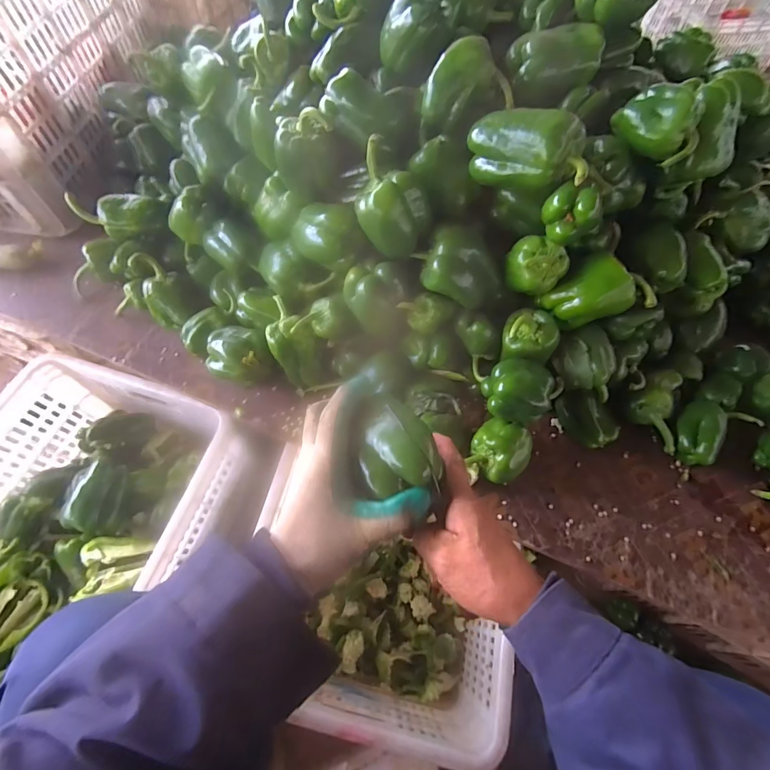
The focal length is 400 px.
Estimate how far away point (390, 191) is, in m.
0.391
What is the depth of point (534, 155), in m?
0.377
